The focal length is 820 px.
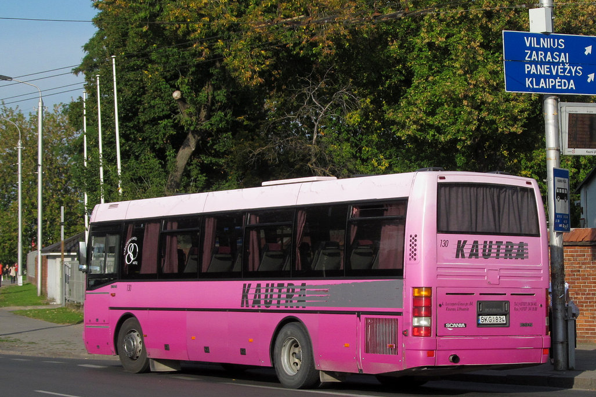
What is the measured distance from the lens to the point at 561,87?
13671 millimetres

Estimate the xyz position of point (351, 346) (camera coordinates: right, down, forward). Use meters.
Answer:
(0.71, 1.95, 10.86)

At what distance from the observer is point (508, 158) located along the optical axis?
28.0 metres

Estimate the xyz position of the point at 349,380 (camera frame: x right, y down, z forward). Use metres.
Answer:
(0.85, 3.03, 13.74)

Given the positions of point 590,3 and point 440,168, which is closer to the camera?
point 440,168

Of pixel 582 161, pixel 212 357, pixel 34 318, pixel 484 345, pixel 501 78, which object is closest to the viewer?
pixel 484 345

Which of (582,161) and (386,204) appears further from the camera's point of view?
(582,161)

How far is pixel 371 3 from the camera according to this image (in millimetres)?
26726

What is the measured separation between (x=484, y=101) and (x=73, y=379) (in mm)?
15348

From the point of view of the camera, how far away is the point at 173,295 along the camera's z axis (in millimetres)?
14108

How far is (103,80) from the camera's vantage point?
34.8 meters

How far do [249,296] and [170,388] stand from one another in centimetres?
180

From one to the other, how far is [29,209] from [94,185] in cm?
3793

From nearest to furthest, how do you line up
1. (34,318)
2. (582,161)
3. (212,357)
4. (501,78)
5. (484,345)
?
(484,345)
(212,357)
(501,78)
(34,318)
(582,161)

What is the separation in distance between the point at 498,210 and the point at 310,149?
17071mm

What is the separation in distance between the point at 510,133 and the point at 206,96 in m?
12.0

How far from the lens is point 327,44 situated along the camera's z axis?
24.5 m

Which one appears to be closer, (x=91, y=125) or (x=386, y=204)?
(x=386, y=204)

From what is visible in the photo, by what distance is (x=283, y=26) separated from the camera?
25.8m

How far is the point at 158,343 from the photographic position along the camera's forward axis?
14428 millimetres

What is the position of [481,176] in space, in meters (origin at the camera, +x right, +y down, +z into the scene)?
(2.42, -0.29, 10.91)

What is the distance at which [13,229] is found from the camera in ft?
220

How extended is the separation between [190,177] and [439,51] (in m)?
12.1
